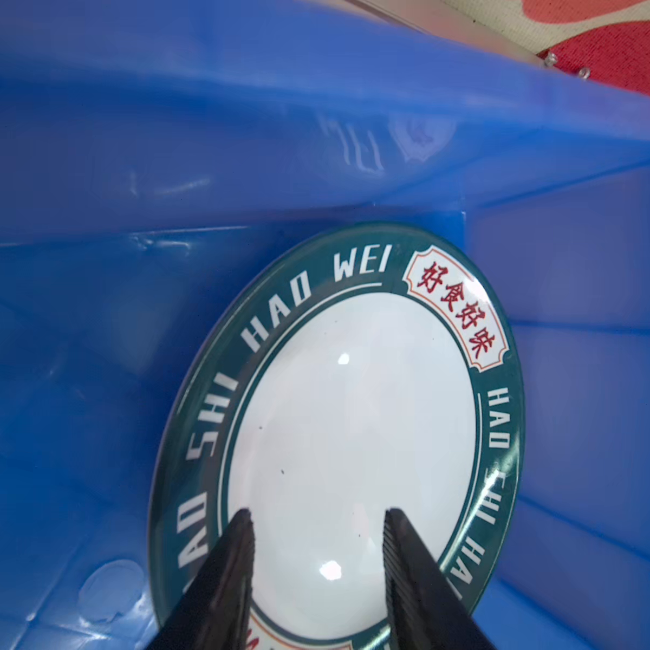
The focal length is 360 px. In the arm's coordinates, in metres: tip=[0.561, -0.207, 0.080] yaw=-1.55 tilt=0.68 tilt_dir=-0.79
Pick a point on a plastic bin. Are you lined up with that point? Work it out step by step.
Plastic bin: pixel (80, 262)
Going straight down, the gripper lands at: (254, 464)
Gap right in the picture ≈ -0.053 m
Gap up in the picture ≈ 0.067 m
Picture right, in the arm's axes = (cos(yaw), sin(yaw)) = (cos(-1.55), sin(-1.55)) = (0.021, -1.000)
Picture up, in the arm's axes = (-sin(yaw), cos(yaw)) = (1.000, 0.021)
Move = gap right · picture right + gap up · picture up = -0.053 · (0.021, -1.000) + 0.067 · (1.000, 0.021) = (0.066, 0.054) m
New position = tip + move = (0.561, -0.207) + (0.066, 0.054) = (0.627, -0.153) m
Length of the move = √(0.066² + 0.054²) = 0.085 m
Lined up (within 0.02 m)? 0.085 ≥ 0.02, so no
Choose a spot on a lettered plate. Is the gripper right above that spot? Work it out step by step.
Lettered plate: pixel (347, 409)
Going straight down, the gripper lands at: (254, 464)
Gap right in the picture ≈ 0.040 m
Gap up in the picture ≈ 0.014 m
Picture right, in the arm's axes = (cos(yaw), sin(yaw)) = (cos(-1.55), sin(-1.55)) = (0.021, -1.000)
Picture up, in the arm's axes = (-sin(yaw), cos(yaw)) = (1.000, 0.021)
Move = gap right · picture right + gap up · picture up = 0.040 · (0.021, -1.000) + 0.014 · (1.000, 0.021) = (0.015, -0.040) m
New position = tip + move = (0.561, -0.207) + (0.015, -0.040) = (0.576, -0.247) m
Length of the move = √(0.015² + (-0.040)²) = 0.043 m
Lined up (within 0.02 m)? 0.043 ≥ 0.02, so no
